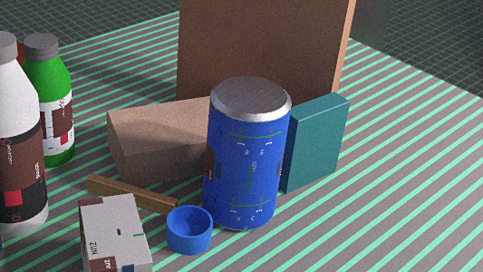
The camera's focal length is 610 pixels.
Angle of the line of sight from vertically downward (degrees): 54 degrees
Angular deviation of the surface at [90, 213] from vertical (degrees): 90 degrees
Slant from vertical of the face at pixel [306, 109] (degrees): 90 degrees
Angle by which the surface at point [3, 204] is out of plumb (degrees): 0 degrees
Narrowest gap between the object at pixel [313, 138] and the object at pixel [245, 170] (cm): 1.7 centimetres
